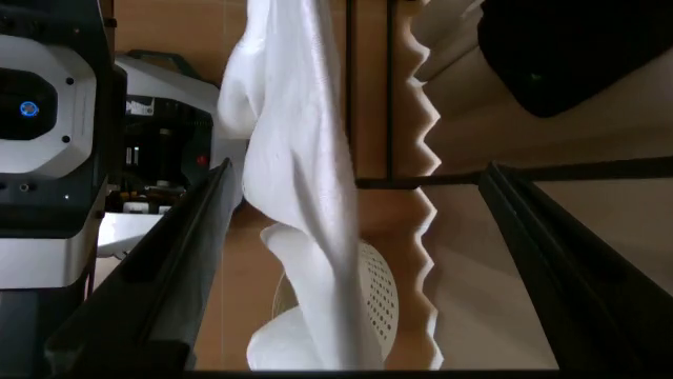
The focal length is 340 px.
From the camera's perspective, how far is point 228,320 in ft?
4.01

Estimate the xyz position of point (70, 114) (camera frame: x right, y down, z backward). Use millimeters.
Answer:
(-283, -82, -355)

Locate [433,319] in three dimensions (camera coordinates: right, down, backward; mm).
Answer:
(377, 500, -1315)

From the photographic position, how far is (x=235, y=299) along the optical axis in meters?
1.22

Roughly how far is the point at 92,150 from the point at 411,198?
1.06 meters

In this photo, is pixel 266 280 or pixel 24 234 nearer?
pixel 24 234

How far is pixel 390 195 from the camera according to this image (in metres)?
1.26

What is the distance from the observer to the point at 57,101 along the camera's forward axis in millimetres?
353

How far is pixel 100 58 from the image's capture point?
1.211ft

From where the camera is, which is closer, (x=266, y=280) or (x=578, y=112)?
(x=578, y=112)

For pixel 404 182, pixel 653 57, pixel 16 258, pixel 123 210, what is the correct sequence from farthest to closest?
pixel 404 182 > pixel 123 210 > pixel 653 57 > pixel 16 258

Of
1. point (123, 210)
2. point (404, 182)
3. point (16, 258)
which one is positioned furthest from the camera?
point (404, 182)

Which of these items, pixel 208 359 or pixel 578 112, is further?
pixel 208 359

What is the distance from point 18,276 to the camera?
1.072 ft

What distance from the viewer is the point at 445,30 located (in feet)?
3.43

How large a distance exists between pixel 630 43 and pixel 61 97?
0.74 m

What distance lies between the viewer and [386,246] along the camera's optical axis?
4.136 feet

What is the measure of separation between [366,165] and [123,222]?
2.581 ft

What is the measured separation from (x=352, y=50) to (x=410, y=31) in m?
0.23

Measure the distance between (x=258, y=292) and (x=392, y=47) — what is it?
3.350 feet

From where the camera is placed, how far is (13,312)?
32.8cm

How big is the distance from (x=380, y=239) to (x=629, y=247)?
2.526 ft

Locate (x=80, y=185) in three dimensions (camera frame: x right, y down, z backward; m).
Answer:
(-0.281, -0.006, -0.365)
